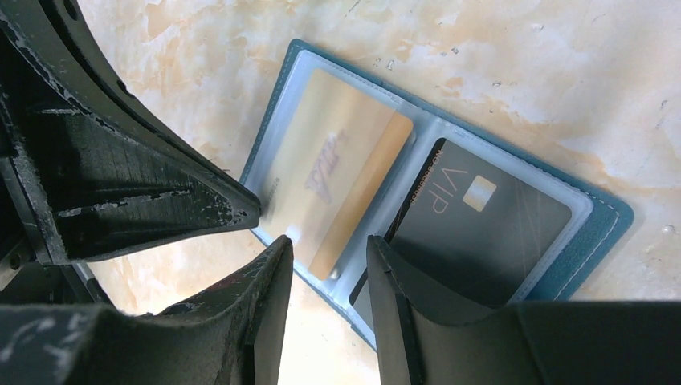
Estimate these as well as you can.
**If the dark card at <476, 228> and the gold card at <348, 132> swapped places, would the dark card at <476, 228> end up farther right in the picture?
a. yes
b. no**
b.

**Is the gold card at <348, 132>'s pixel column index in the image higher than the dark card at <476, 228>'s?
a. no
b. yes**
a.

